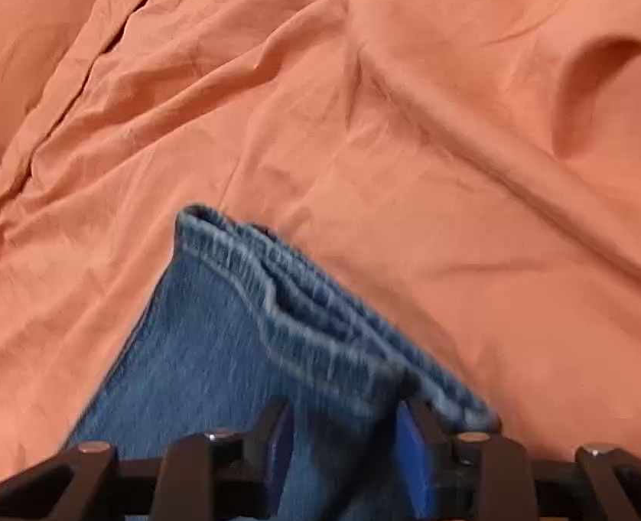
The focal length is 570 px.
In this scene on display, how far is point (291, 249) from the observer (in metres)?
0.21

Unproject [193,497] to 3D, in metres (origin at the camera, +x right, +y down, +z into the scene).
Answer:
(-0.018, 0.033, 0.074)

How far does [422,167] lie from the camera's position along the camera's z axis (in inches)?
7.66

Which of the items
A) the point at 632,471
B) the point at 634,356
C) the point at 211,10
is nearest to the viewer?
the point at 632,471

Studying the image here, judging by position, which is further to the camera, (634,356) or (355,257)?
(355,257)

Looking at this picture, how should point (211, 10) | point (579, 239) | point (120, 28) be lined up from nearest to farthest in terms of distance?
point (579, 239), point (211, 10), point (120, 28)

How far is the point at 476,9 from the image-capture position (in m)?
0.18

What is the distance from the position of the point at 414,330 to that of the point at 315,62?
15.3 cm

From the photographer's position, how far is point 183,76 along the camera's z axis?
14.71 inches

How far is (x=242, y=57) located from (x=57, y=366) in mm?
240

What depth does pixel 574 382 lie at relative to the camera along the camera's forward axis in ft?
0.42

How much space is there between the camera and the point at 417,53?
0.605 feet

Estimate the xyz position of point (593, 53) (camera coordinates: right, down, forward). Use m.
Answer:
(0.067, -0.052, 0.124)

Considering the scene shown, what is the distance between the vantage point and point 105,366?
317 mm

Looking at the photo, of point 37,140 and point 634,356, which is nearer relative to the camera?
point 634,356

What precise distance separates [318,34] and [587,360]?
20.8cm

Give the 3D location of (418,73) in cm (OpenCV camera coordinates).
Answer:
(3.1, -6.0, 17.5)

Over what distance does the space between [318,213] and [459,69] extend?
0.08m

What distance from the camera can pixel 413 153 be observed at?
200 millimetres

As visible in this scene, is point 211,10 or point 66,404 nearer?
point 66,404

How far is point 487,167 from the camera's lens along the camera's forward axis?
0.16 metres

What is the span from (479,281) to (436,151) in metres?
0.05

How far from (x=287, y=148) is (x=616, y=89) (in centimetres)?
16.5
